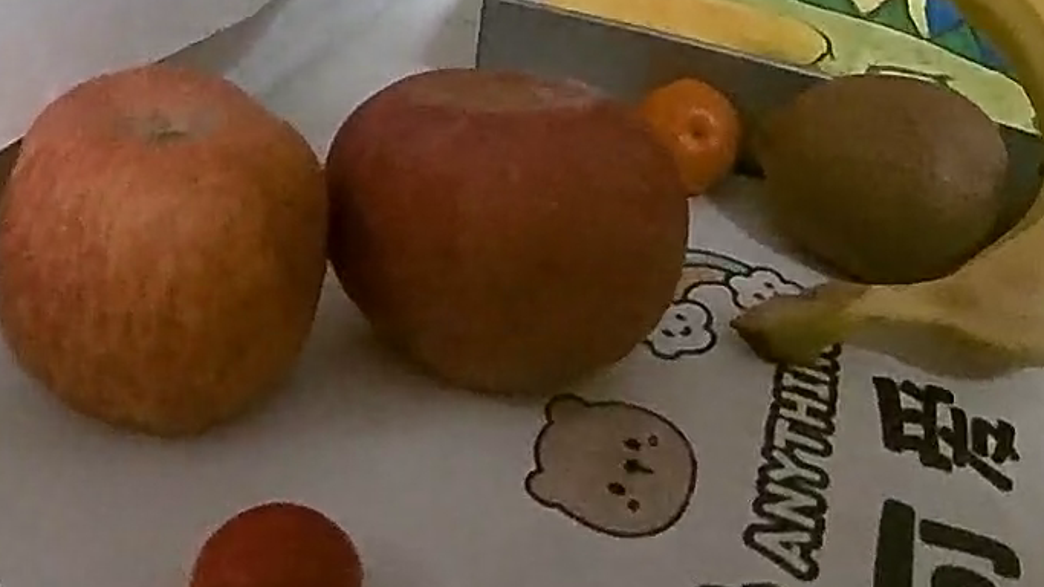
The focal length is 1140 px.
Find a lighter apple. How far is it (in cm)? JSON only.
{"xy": [155, 249], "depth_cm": 17.5}
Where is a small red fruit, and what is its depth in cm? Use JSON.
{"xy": [274, 583], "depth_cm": 15.6}
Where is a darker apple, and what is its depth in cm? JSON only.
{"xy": [503, 231], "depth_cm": 19.4}
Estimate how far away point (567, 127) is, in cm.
20.0
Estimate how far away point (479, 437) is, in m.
0.212
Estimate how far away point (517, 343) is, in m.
0.204
